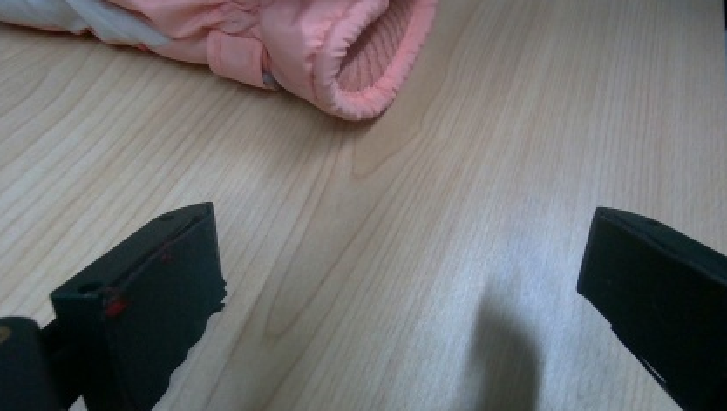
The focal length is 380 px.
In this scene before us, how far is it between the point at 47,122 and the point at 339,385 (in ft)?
0.450

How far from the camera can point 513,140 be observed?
0.143m

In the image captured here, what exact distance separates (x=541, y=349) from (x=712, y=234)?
7.8 centimetres

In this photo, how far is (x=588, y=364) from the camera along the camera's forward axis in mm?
103

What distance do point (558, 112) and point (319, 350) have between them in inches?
5.09

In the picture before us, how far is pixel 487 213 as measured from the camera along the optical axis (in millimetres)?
125

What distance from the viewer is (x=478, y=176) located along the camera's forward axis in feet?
0.436

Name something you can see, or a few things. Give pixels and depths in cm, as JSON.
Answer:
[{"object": "glove", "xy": [361, 70], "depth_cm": 15.0}]

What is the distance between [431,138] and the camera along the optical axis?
0.461 feet

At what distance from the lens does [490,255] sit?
0.118 m

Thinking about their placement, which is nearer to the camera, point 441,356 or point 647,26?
point 441,356

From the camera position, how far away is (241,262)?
112 mm

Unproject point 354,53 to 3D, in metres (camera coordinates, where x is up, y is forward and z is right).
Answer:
(0.061, 0.151, -0.003)

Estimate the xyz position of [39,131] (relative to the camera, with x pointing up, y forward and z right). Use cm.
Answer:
(2.6, 13.3, -11.5)

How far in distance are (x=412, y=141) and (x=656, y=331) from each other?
0.091m

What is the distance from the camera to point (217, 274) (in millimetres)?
83

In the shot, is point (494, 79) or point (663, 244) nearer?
point (663, 244)

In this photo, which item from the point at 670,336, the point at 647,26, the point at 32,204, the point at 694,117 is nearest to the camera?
the point at 670,336
